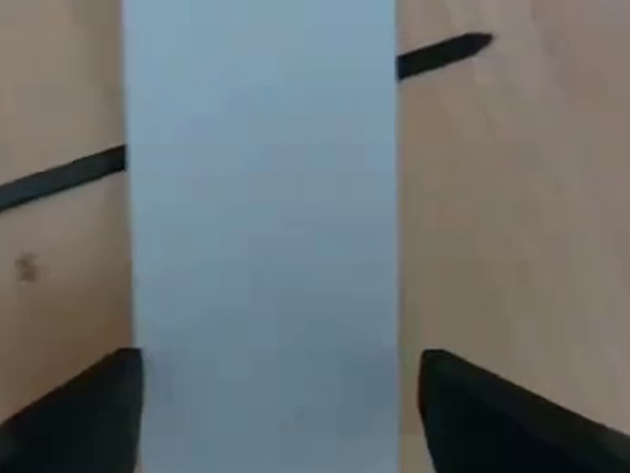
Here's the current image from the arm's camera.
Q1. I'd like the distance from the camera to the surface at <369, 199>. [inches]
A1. 4.7 in.

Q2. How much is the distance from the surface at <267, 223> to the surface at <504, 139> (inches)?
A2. 2.2 in.

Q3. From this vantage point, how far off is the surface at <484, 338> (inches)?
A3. 5.2 in.

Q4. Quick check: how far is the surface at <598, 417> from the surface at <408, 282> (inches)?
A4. 2.0 in.

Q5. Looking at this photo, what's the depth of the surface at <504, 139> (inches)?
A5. 5.3 in.

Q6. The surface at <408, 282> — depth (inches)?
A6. 5.2 in.

